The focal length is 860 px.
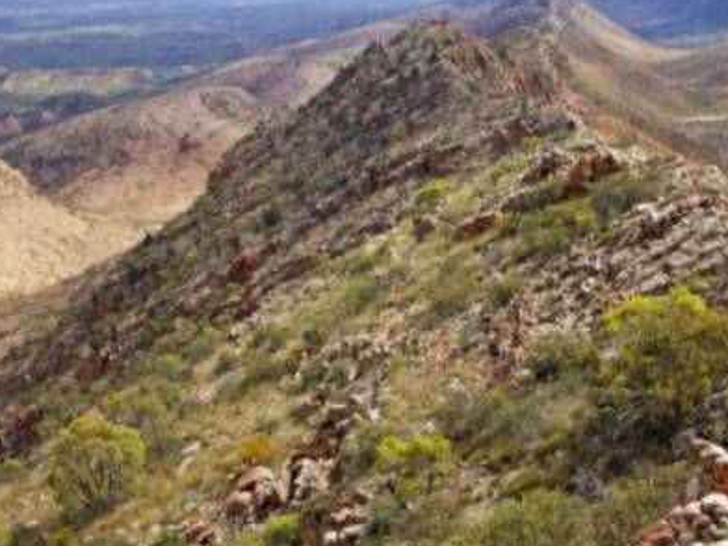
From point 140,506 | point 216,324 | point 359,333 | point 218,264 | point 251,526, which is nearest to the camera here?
point 251,526

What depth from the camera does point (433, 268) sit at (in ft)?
73.9

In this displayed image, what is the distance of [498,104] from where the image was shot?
3720 centimetres

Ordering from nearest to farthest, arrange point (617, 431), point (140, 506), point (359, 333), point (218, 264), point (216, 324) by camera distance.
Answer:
point (617, 431) → point (140, 506) → point (359, 333) → point (216, 324) → point (218, 264)

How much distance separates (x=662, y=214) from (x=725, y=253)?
283 cm

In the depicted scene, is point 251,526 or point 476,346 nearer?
point 251,526

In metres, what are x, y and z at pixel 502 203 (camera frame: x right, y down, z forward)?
(3.75, -1.90, 23.85)

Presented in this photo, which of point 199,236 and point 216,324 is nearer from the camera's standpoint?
point 216,324

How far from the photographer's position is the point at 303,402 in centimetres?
1814

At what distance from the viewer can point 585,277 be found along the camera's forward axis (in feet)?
55.0

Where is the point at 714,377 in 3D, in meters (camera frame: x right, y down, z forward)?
(4.18, 1.26, 10.70)

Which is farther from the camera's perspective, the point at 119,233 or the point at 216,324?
the point at 119,233

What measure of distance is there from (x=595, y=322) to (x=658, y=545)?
23.3 feet

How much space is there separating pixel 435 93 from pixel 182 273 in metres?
15.5

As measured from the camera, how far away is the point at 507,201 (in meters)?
23.4

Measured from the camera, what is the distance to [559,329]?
15.3 metres

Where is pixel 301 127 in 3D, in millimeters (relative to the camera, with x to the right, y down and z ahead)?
(-3524, -8226, 48329)

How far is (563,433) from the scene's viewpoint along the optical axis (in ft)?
37.5

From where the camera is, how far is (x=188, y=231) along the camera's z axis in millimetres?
41096

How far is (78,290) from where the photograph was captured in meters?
46.3

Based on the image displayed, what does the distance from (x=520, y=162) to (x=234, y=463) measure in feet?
50.3

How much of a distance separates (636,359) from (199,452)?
399 inches

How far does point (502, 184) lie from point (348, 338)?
8583mm
